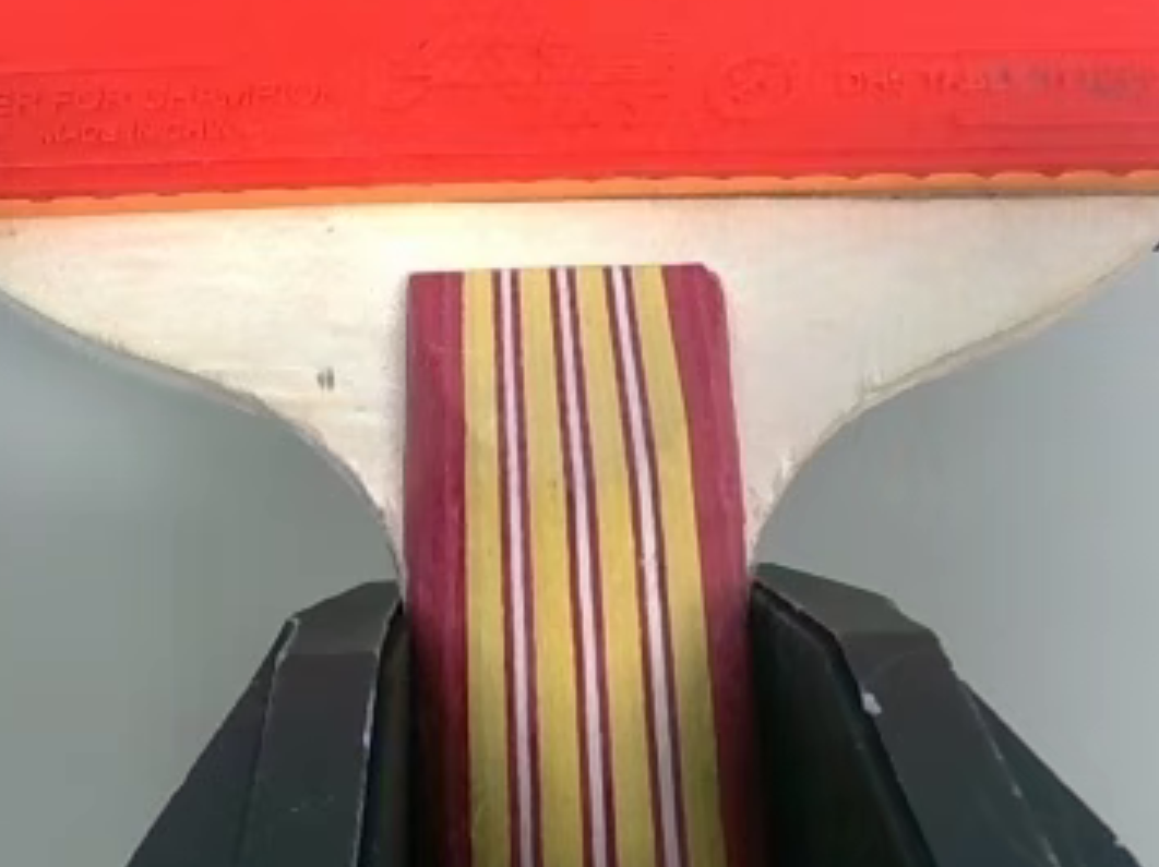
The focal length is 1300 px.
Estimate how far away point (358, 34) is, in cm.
11.1
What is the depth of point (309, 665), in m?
0.08
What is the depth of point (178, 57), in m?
0.11
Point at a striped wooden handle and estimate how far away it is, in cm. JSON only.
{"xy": [574, 489], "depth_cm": 9.3}
